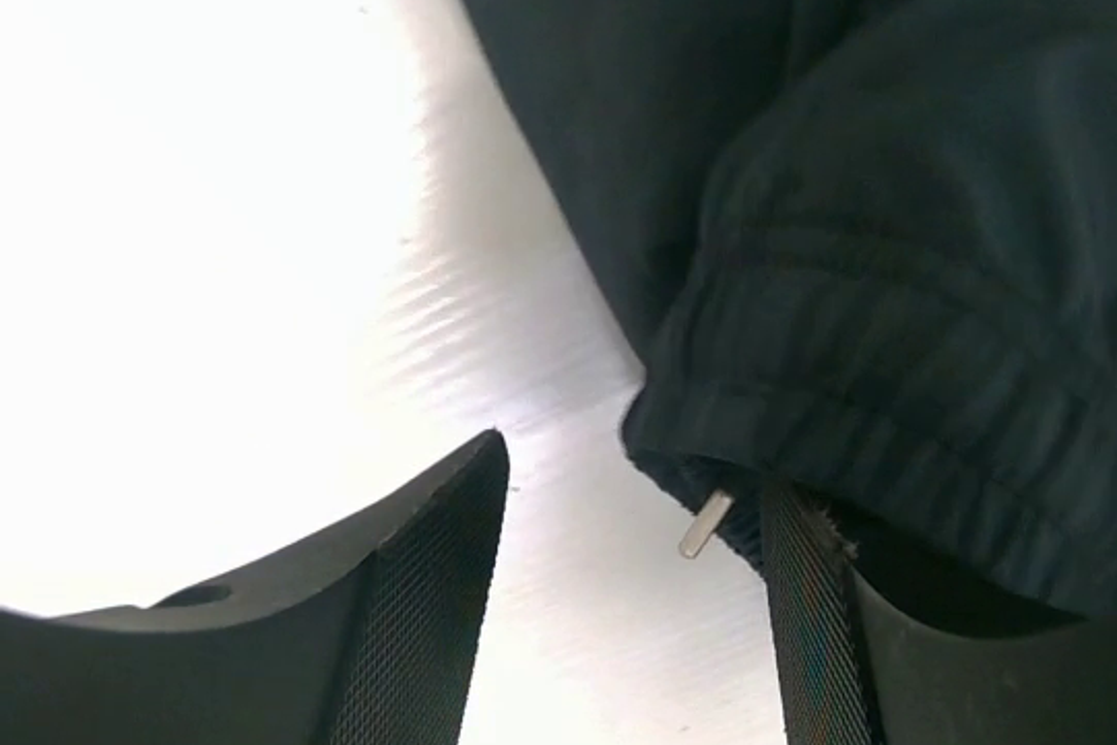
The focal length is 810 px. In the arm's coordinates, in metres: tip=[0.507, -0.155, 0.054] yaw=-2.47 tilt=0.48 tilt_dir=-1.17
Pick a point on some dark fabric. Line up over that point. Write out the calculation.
Dark fabric: pixel (923, 145)
Going straight down, the gripper lands at: (613, 355)
Gap right in the picture ≈ 0.047 m
Gap up in the picture ≈ 0.054 m
Picture right, in the arm's axes = (cos(yaw), sin(yaw)) = (cos(-2.47), sin(-2.47)) = (-0.783, -0.622)
Picture up, in the arm's axes = (-sin(yaw), cos(yaw)) = (0.622, -0.783)
Move = gap right × picture right + gap up × picture up = 0.047 × (-0.783, -0.622) + 0.054 × (0.622, -0.783) = (-0.003, -0.072) m
Goal = tip + move = (0.507, -0.155) + (-0.003, -0.072) = (0.504, -0.227) m
Distance to move = √((-0.003)² + (-0.072)²) = 0.072 m
Lined up already (within 0.02 m)? 0.072 ≥ 0.02, so no
